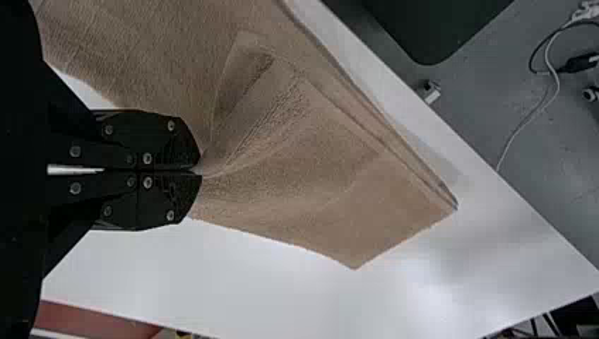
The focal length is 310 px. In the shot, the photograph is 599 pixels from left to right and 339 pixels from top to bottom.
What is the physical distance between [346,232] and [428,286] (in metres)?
0.266

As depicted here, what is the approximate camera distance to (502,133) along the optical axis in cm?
134.8

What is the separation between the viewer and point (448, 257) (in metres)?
0.501

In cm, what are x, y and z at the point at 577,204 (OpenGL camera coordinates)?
(152.4, -20.1, -169.8)

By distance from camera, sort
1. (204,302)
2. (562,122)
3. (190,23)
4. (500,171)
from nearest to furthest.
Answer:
1. (190,23)
2. (204,302)
3. (562,122)
4. (500,171)

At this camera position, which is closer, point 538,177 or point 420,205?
point 420,205

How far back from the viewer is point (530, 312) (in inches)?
26.25

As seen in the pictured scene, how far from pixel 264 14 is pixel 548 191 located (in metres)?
1.928

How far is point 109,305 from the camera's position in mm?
508

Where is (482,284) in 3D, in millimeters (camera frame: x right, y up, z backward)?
(332, -217, -567)

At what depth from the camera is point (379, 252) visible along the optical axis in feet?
1.431

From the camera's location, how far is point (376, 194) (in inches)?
14.06

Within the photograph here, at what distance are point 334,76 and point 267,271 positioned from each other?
34.0 centimetres

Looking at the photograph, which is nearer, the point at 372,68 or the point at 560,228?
the point at 372,68

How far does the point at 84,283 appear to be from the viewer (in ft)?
1.522

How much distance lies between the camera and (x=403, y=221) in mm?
394

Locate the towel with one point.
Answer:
(318, 163)

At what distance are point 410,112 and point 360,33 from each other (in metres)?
0.824
